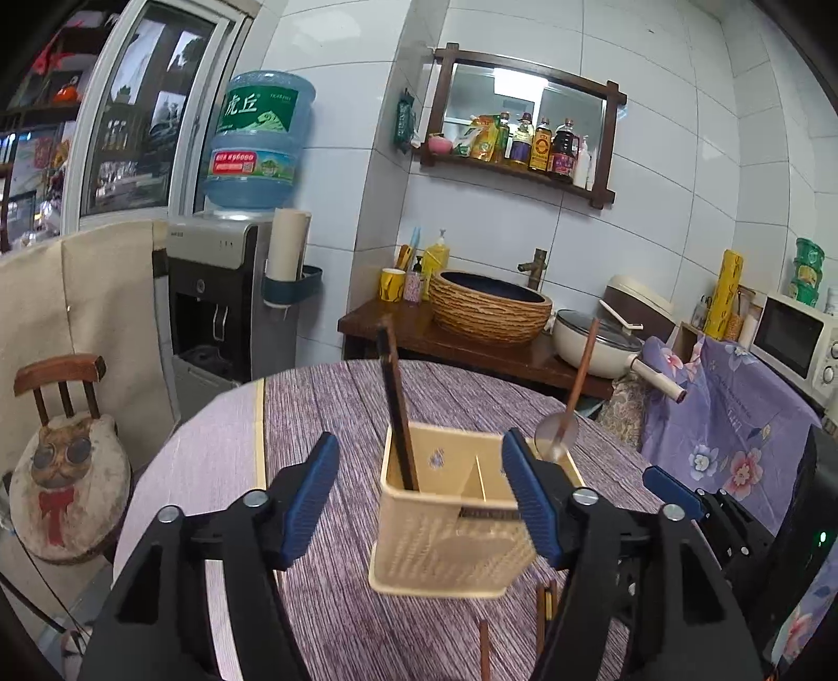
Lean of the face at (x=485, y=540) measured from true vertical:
0°
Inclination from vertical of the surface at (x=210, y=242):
0°
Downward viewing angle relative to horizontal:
21°
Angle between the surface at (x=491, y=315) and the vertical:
7°
